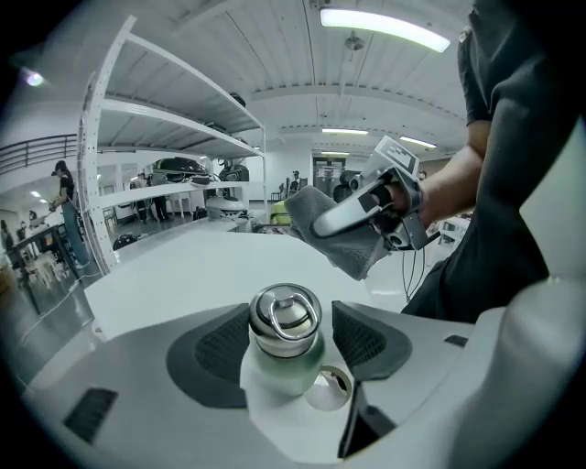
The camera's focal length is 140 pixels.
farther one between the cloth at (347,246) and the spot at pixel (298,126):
the spot at pixel (298,126)
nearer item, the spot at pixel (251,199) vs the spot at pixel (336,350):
the spot at pixel (336,350)
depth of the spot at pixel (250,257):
16.6 inches
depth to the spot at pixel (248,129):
65.8 inches
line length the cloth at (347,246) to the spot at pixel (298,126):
196.2 inches
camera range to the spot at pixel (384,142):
6.0 inches
